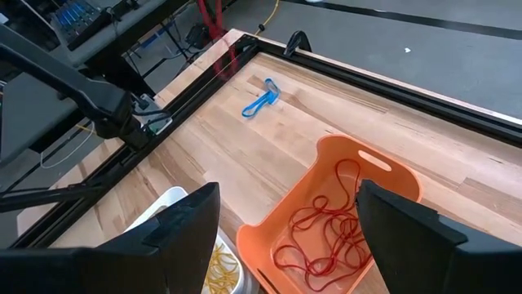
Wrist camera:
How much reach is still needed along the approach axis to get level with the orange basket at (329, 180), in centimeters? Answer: Still 26.9 centimeters.
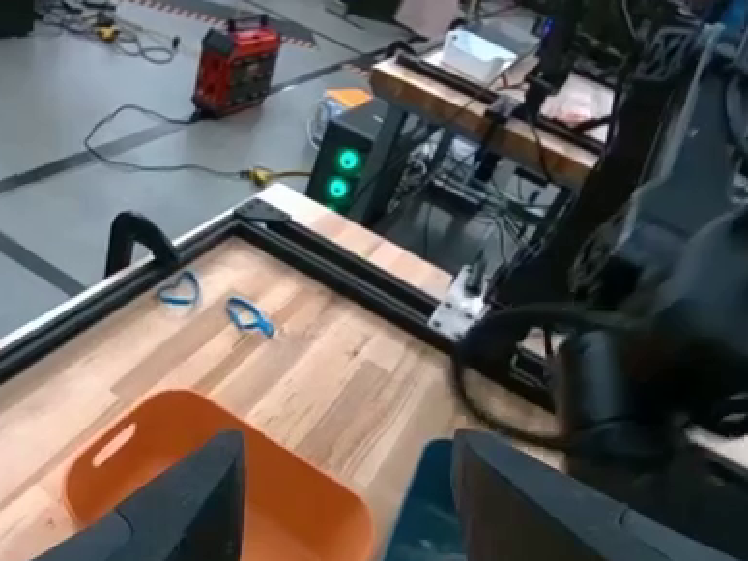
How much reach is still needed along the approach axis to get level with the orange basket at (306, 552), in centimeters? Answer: Still 33.4 centimeters.
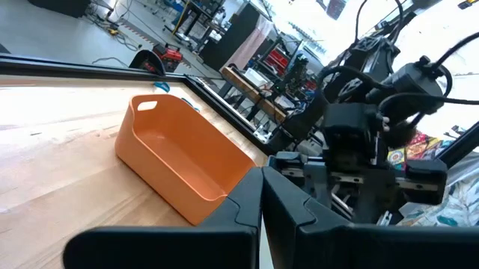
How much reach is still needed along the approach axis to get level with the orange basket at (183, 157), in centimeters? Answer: Still 29.8 centimeters.
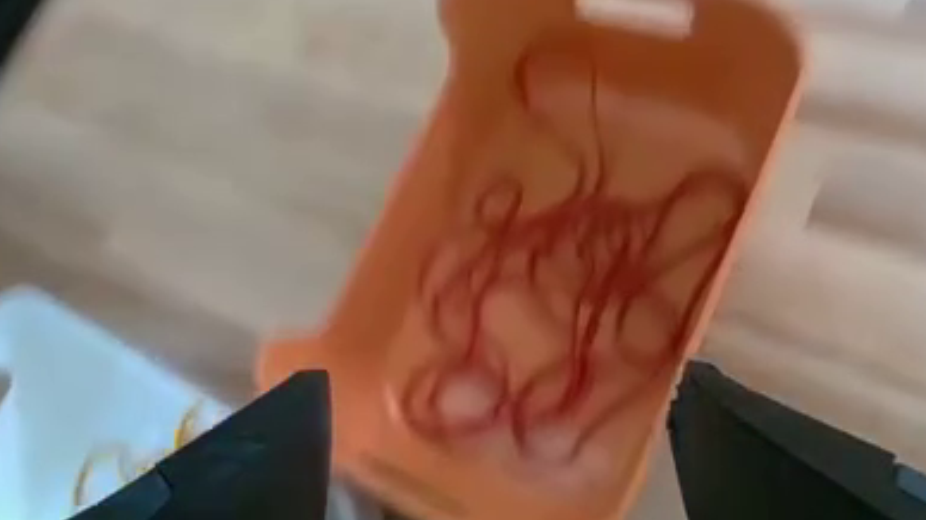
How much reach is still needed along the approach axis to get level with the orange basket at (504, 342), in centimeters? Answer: Still 20.8 centimeters.
